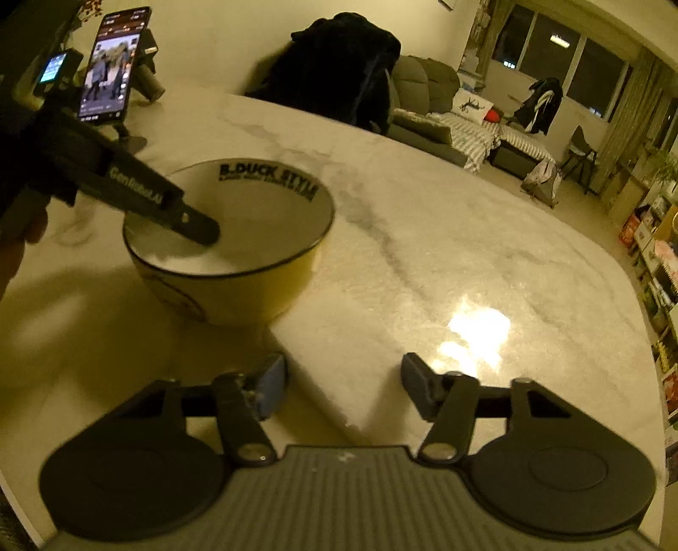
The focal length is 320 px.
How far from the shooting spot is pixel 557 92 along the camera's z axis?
7.871 ft

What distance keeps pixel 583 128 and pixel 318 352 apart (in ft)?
15.456

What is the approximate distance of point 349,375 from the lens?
0.185 metres

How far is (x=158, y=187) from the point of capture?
0.138 metres

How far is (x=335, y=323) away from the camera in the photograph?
0.211 metres

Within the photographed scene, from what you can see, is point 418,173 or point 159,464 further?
point 418,173

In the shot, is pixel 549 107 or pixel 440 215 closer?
pixel 440 215

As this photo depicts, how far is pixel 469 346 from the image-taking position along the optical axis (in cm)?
21.7

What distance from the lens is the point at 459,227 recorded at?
1.083 ft

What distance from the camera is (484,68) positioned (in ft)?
10.136

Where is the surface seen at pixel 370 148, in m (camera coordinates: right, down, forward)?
(0.031, -0.202, 0.442)

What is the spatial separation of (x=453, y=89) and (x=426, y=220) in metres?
2.852

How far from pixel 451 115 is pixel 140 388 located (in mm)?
2830

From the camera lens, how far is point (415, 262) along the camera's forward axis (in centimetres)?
27.3

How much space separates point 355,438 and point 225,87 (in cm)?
123.8

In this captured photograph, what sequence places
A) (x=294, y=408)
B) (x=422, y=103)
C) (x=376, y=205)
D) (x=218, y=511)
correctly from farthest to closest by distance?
1. (x=422, y=103)
2. (x=376, y=205)
3. (x=294, y=408)
4. (x=218, y=511)

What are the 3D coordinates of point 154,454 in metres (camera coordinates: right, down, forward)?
(-0.040, 0.035, 0.049)

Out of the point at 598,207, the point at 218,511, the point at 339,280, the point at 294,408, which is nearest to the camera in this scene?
the point at 218,511

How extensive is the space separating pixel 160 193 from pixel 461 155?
129.0 cm

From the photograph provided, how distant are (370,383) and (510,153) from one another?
305.4cm

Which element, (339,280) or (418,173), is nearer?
(339,280)

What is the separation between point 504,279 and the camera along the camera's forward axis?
0.281 m

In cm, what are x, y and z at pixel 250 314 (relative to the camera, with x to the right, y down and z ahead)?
(-5.3, 1.6, 16.3)
